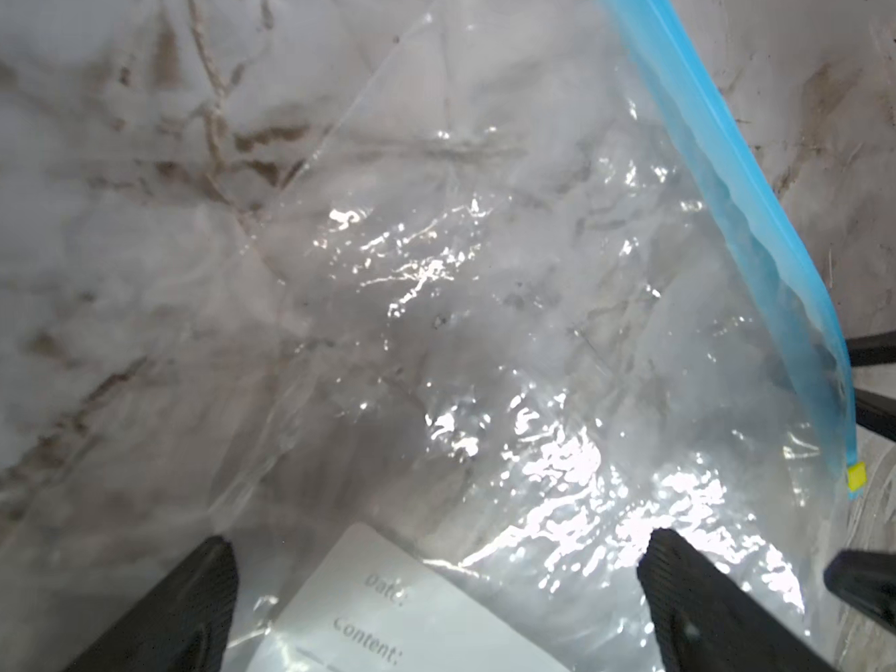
Check whether the camera can see a white label. True or false? -> true
